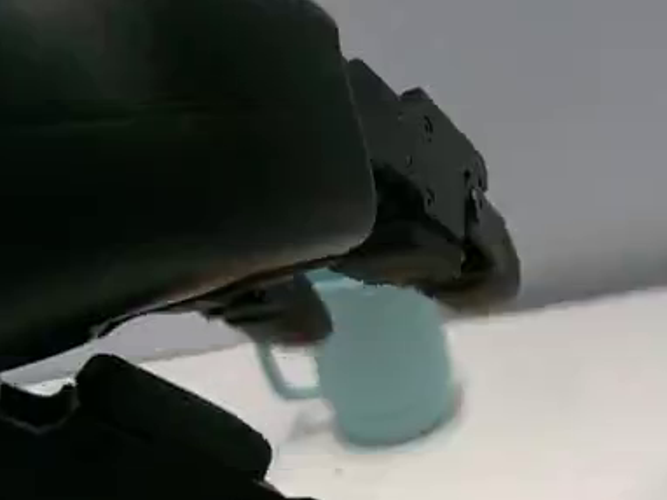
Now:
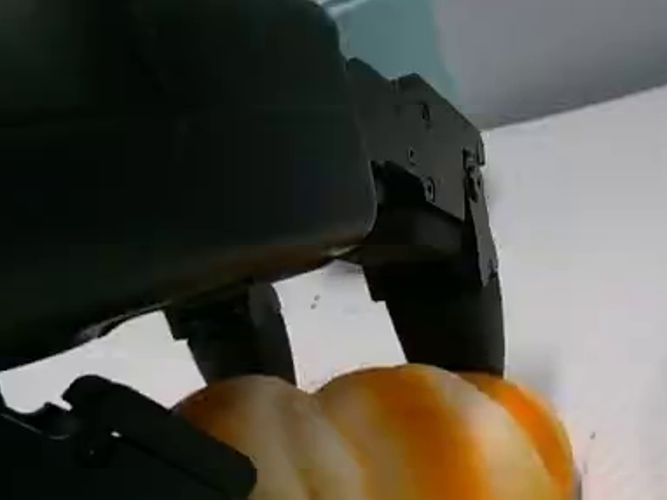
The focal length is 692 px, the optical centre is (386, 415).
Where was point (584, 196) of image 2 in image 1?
[529, 381]
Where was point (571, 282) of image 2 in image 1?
[537, 453]
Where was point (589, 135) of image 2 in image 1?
[520, 326]
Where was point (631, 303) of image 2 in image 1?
[582, 471]
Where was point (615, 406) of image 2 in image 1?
out of view
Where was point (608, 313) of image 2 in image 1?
[569, 479]
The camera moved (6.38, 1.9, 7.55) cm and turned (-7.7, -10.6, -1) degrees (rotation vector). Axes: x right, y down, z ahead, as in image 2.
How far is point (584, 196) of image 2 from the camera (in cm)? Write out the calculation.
Same point in image 1: (529, 381)
Lens distortion: small
Without the rotation = (529, 381) rotated by (7.7, 10.6, 1) degrees = (675, 285)
Parallax in x = 675 - 584 = 91 px
Pixels from centre = 675 - 386 = 289 px
Depth = (focal length · move right - pixels from centre · move ahead) / parallax = (692 · 6.38 - 289 · 7.55) / 91 = (4414.96 - 2181.95) / 91 = 2233.01 / 91 = 24.5 cm
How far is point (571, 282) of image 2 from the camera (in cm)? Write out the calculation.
Same point in image 1: (537, 453)
Lens distortion: small
Without the rotation = (537, 453) rotated by (7.7, 10.6, 1) degrees = (679, 363)
Parallax in x = 679 - 571 = 108 px
Pixels from centre = 679 - 386 = 293 px
Depth = (focal length · move right - pixels from centre · move ahead) / parallax = (692 · 6.38 - 293 · 7.55) / 108 = (4414.96 - 2212.15) / 108 = 2202.81 / 108 = 20.4 cm
